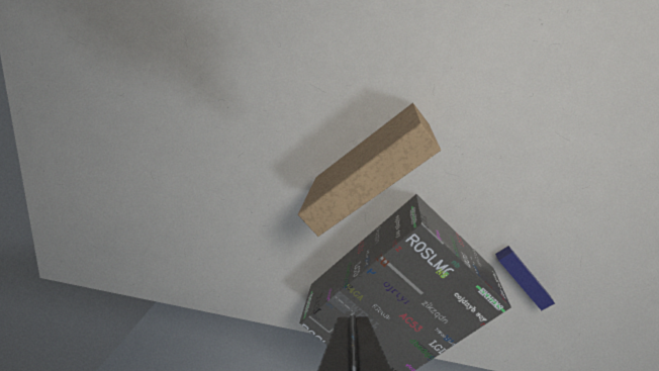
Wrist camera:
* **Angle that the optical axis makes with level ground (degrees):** 67
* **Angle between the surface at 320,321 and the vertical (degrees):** 90
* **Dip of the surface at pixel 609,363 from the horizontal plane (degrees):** 0
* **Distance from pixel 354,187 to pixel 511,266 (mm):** 211
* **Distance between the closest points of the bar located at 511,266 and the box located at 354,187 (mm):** 159
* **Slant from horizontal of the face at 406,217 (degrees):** 90
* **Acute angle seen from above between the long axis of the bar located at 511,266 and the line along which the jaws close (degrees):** 50
